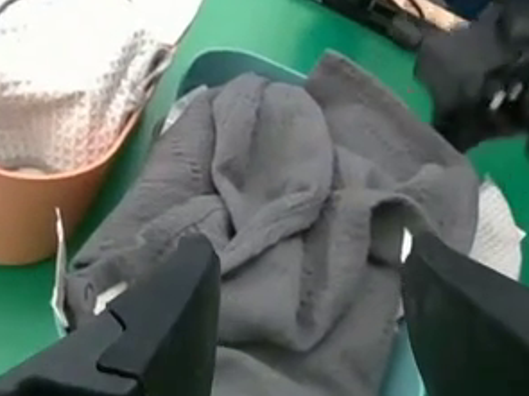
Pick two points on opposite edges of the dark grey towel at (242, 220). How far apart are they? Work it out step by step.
True size ≈ 16.6 cm
Endpoints: (151, 156), (395, 327)
Size in pixels = √((395 - 151)² + (327 - 156)²) = 298 px
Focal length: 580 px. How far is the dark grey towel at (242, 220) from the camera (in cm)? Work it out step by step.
Distance from the camera = focal length × true size / size in pixels = 580 × 16.6 / 298 = 32.3 cm
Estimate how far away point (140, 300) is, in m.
0.077
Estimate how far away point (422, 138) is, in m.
0.382
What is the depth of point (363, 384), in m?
0.283
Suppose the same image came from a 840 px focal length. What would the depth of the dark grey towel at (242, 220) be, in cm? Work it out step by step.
Distance from the camera = focal length × true size / size in pixels = 840 × 16.6 / 298 = 46.8 cm
